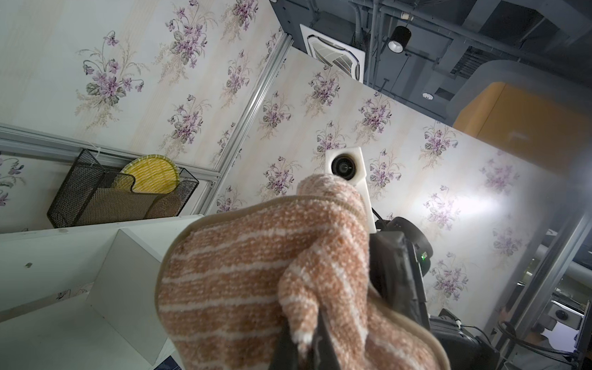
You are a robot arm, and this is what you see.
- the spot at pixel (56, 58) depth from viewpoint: 39.9 centimetres.
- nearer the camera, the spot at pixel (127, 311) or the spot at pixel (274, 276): The spot at pixel (274, 276).
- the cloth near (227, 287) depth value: 10.0 centimetres.
